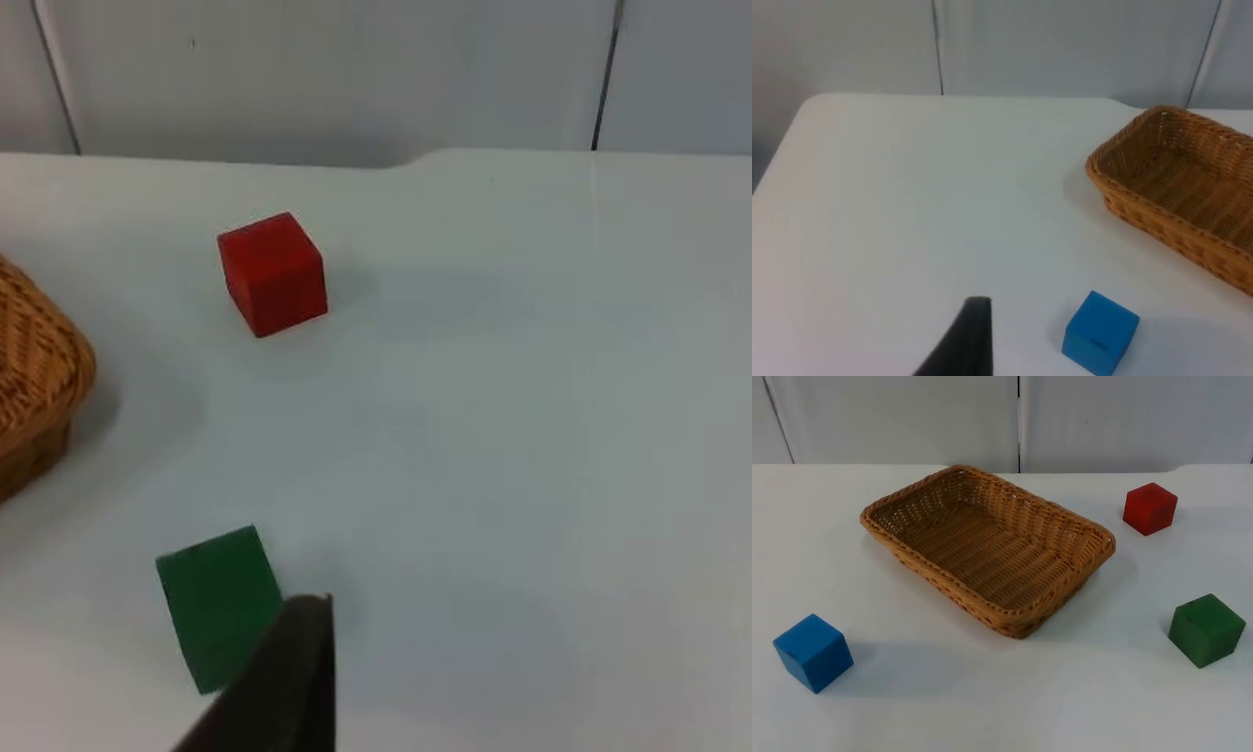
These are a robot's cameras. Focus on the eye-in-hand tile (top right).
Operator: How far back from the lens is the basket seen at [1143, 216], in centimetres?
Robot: 53.9 cm
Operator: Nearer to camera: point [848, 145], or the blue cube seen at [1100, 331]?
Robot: the blue cube seen at [1100, 331]
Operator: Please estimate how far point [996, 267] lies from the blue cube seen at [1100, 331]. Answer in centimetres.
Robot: 14.6 cm
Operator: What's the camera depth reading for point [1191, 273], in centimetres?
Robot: 52.9 cm
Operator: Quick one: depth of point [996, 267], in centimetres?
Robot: 52.8 cm
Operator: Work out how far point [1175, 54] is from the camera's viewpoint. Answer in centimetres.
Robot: 72.2 cm
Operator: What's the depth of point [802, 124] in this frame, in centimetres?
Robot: 70.6 cm
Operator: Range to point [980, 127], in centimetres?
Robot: 71.3 cm
